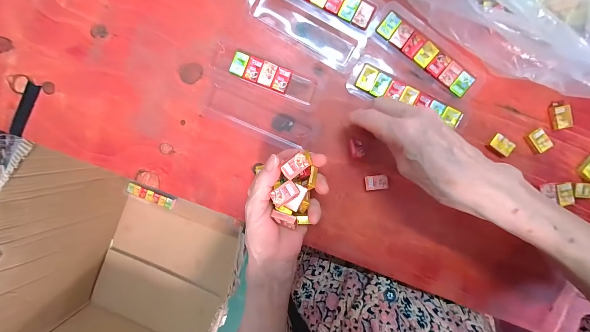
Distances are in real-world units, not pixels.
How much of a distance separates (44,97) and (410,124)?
0.414 m

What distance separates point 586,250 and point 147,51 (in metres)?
0.457

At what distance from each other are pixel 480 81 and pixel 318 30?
0.189 meters

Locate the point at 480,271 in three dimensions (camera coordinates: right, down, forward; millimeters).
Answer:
(223, 127, 305)

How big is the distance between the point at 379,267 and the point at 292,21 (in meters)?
0.306

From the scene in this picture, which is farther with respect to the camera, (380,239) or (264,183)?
(380,239)

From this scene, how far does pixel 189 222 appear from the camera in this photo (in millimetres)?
691

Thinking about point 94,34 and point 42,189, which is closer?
point 94,34

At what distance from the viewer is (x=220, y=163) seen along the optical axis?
0.306 meters

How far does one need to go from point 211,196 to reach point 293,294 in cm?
20.5

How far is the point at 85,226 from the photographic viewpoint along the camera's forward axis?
621 mm

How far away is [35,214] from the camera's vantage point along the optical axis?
1.571 feet

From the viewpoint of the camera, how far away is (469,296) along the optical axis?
31.0cm

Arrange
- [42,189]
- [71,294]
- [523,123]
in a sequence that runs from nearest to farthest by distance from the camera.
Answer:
1. [523,123]
2. [42,189]
3. [71,294]

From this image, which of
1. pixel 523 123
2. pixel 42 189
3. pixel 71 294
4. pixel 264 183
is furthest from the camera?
pixel 71 294

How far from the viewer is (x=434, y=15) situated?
0.891 feet

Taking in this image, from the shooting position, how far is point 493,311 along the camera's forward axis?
0.314 meters

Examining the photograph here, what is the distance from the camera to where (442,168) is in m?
0.201

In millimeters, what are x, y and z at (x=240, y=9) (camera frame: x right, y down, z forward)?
(-62, -181, 293)

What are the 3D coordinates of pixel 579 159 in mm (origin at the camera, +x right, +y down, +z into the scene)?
(327, -8, 293)

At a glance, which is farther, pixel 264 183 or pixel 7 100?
pixel 7 100

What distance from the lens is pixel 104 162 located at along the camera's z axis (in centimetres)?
31.0

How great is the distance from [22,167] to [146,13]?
324 mm
